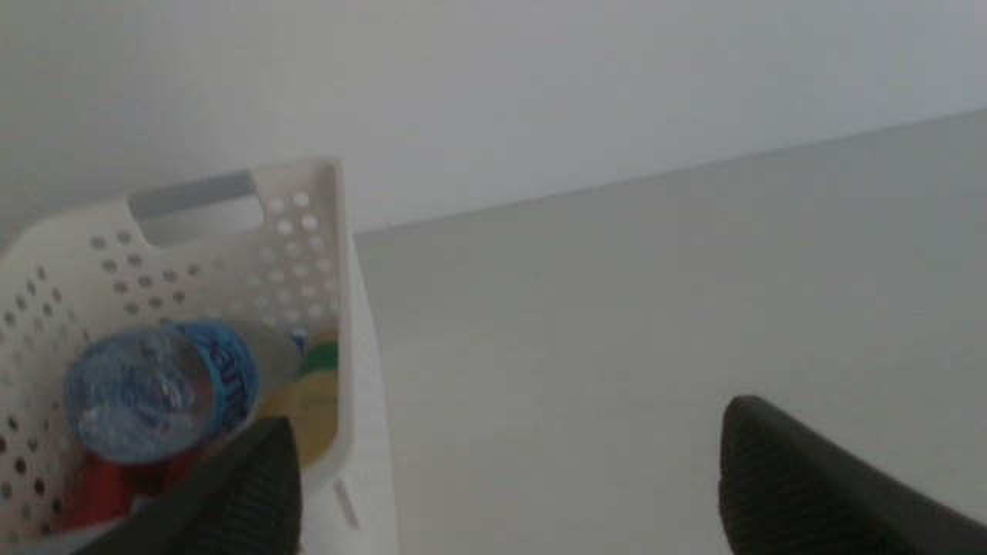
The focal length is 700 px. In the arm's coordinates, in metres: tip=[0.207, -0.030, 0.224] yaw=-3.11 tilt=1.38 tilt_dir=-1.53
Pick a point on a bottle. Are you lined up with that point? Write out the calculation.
Bottle: at (165, 383)
Where the gripper would land if lowered straight down: below the image
Error right in the image ≈ -0.182 m
Error up in the image ≈ 0.188 m
Image right, in the arm's axes = (cos(yaw), sin(yaw)) = (cos(-3.11), sin(-3.11)) = (-1.000, -0.032)
Image up, in the arm's axes = (-sin(yaw), cos(yaw)) = (0.032, -1.000)
Move = error right · image right + error up · image up = -0.182 · (-1.000, -0.032) + 0.188 · (0.032, -1.000) = (0.188, -0.182) m
New position = tip + move = (0.207, -0.030) + (0.188, -0.182) = (0.395, -0.212) m
Length of the move = √(0.188² + (-0.182)²) = 0.262 m
Lined up (within 0.02 m)? 0.262 ≥ 0.02, so no
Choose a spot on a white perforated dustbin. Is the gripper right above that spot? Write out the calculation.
White perforated dustbin: at (224, 247)
Where the gripper would land if lowered straight down: below the image
Error right in the image ≈ -0.174 m
Error up in the image ≈ 0.283 m
Image right, in the arm's axes = (cos(yaw), sin(yaw)) = (cos(-3.11), sin(-3.11)) = (-1.000, -0.032)
Image up, in the arm's axes = (-sin(yaw), cos(yaw)) = (0.032, -1.000)
Move = error right · image right + error up · image up = -0.174 · (-1.000, -0.032) + 0.283 · (0.032, -1.000) = (0.183, -0.277) m
New position = tip + move = (0.207, -0.030) + (0.183, -0.277) = (0.390, -0.307) m
Length of the move = √(0.183² + (-0.277)²) = 0.332 m
Lined up (within 0.02 m)? 0.332 ≥ 0.02, so no
